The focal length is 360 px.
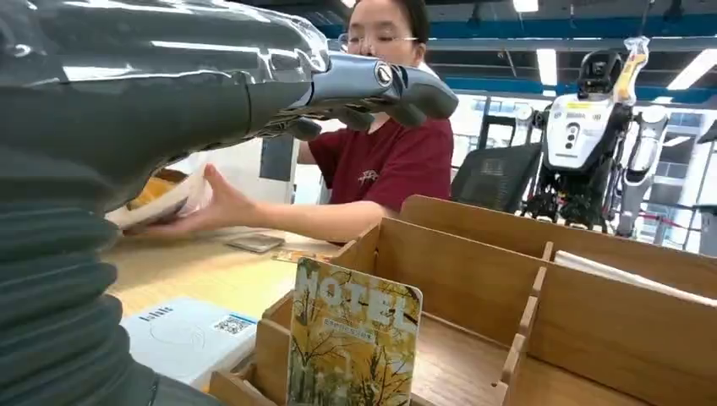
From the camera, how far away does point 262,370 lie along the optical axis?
0.15 metres

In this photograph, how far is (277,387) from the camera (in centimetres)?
14.6

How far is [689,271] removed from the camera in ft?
0.54

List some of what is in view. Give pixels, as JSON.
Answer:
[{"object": "glossy leaf-patterned card", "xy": [355, 342]}]

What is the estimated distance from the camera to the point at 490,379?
6.38 inches

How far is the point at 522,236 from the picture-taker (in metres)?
0.20

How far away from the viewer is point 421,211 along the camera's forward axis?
0.23 meters
